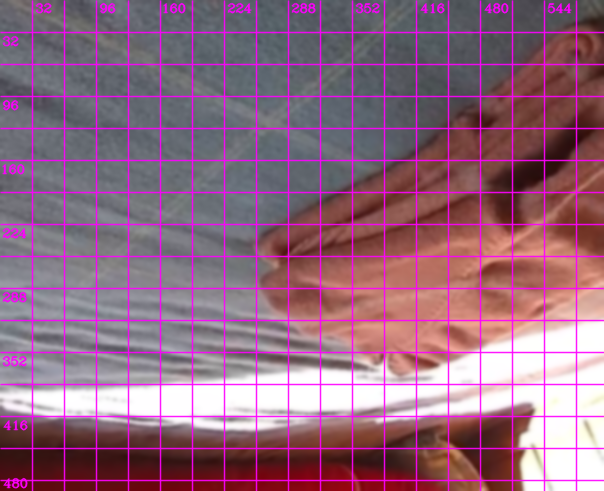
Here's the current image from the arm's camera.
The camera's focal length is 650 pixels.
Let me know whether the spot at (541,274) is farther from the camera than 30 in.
No.

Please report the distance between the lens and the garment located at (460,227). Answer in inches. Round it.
12

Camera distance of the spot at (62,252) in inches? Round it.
14

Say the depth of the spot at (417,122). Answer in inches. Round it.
13

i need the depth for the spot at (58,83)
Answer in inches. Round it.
10

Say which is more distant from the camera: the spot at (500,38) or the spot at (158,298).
spot at (158,298)

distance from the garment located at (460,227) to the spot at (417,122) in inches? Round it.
2

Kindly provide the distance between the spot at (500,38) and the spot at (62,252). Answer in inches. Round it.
10

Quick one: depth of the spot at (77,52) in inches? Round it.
10

